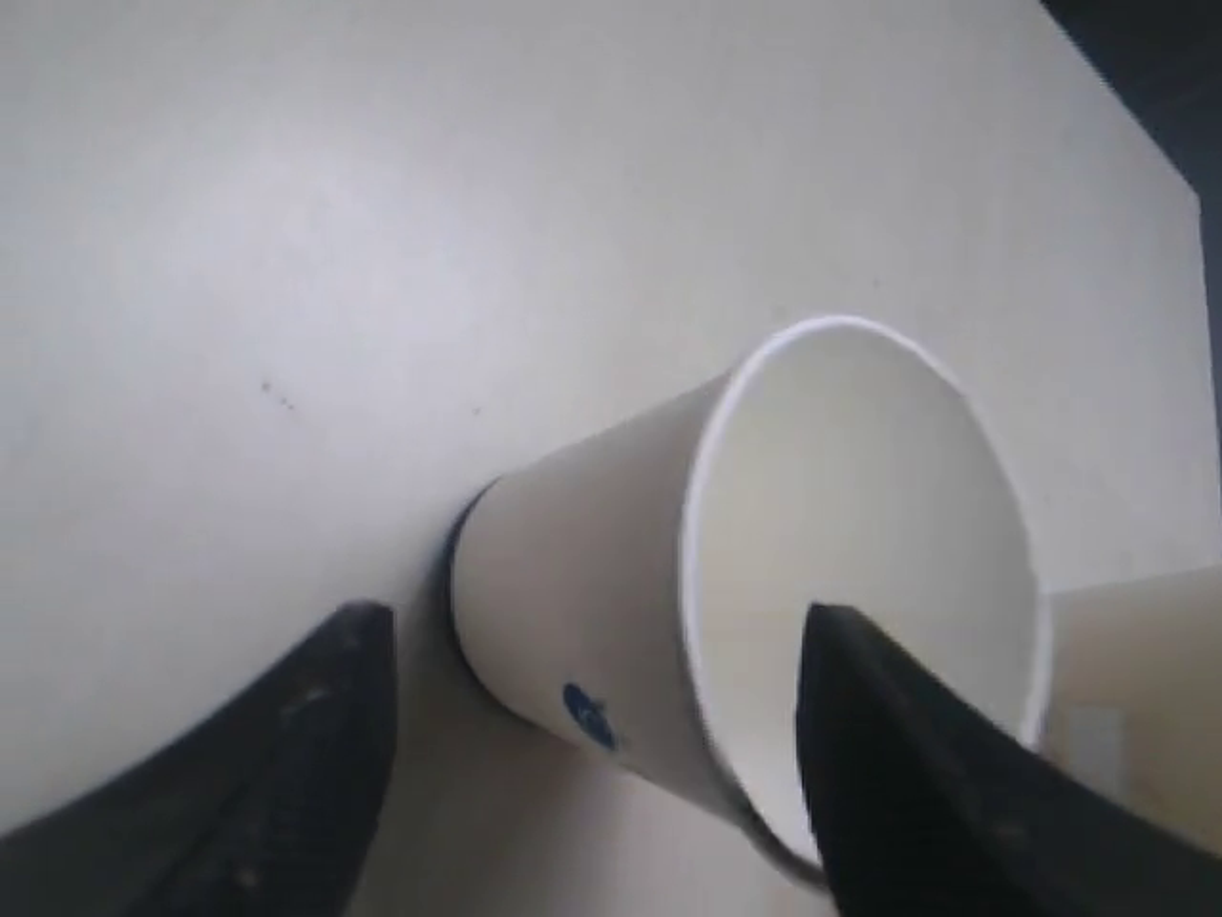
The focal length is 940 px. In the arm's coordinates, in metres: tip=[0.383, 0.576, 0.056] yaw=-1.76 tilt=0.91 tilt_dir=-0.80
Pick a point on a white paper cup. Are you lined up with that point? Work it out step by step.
White paper cup: pixel (638, 574)
Going straight down, the gripper lands at: (603, 670)
Error right in the image ~ -0.001 m
Error up in the image ~ 0.011 m
Image right, in the arm's axes = (cos(yaw), sin(yaw)) = (cos(-1.76), sin(-1.76)) = (-0.188, -0.982)
Image up, in the arm's axes = (-sin(yaw), cos(yaw)) = (0.982, -0.188)
Move = error right * image right + error up * image up = -0.001 * (-0.188, -0.982) + 0.011 * (0.982, -0.188) = (0.011, -0.001) m
New position = tip + move = (0.383, 0.576) + (0.011, -0.001) = (0.394, 0.575) m
Length of the move = sqrt(0.011**2 + (-0.001)**2) = 0.011 m
Lined up (within 0.02 m)? 0.011 < 0.02, so yes
